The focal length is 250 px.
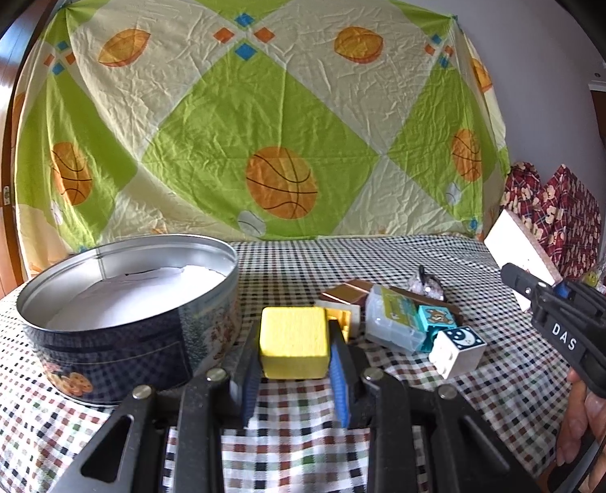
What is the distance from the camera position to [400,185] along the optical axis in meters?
0.581

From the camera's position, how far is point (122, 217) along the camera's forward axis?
454 mm

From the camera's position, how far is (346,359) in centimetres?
8.2

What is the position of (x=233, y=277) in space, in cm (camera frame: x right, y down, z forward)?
(-6.1, 2.6, 20.9)

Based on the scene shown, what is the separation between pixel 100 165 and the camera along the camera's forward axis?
400mm

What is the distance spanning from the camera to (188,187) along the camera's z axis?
479 millimetres

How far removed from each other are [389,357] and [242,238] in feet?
1.438

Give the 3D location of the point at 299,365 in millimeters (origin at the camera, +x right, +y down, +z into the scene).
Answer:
(-1, 49, 94)

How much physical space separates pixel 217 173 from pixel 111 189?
25.9 cm

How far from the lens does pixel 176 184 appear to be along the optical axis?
0.470 metres

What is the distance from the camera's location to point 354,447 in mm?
111

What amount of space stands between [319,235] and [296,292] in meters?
0.281

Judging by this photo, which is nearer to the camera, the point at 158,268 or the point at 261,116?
the point at 158,268

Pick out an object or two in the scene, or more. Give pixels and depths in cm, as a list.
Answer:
- round tin [132,308]: 24.1 cm
- checked cloth [403,256]: 49.5 cm
- yellow block [294,341]: 9.6 cm
- plastic case [395,318]: 19.8 cm
- white cube [458,349]: 15.6 cm

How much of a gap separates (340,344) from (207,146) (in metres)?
0.486

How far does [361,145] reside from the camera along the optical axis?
0.528m

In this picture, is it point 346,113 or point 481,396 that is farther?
point 346,113
